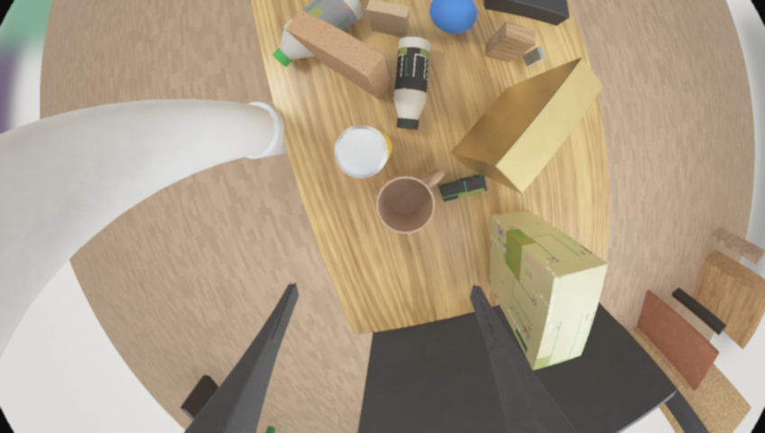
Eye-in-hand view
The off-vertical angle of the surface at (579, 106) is 90°.
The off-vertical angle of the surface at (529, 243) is 0°.
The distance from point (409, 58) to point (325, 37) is 13.4 cm.
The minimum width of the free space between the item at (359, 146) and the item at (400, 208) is 2.0 cm.
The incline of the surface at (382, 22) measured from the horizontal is 90°.
